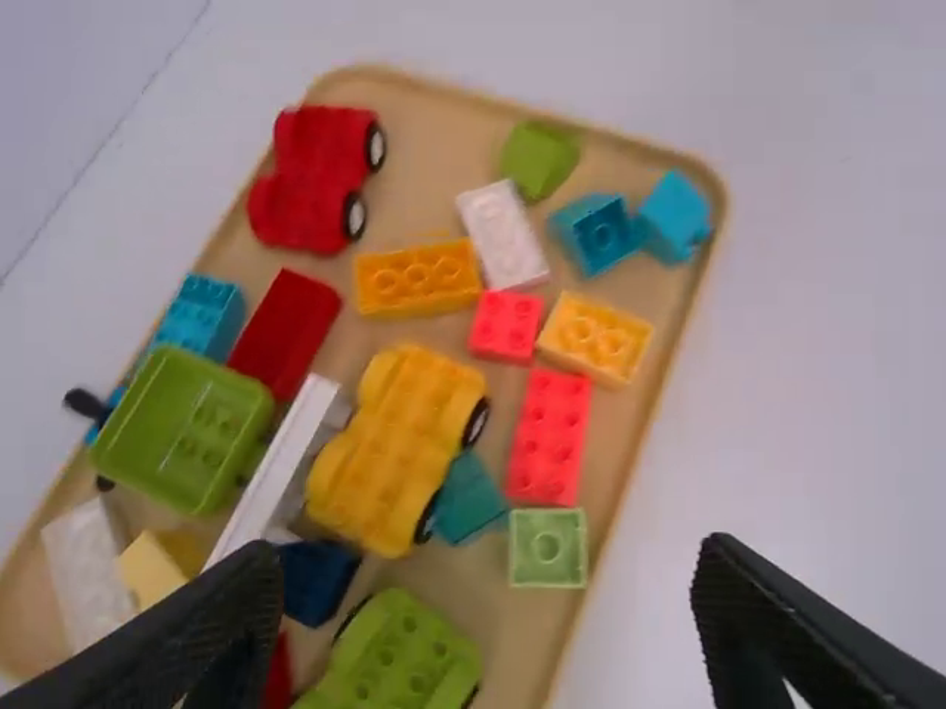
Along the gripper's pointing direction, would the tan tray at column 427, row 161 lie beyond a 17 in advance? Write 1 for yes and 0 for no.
0
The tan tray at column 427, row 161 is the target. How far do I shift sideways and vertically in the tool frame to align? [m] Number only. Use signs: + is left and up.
(+0.036, +0.027)
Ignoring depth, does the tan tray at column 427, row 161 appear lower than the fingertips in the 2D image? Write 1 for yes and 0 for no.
0
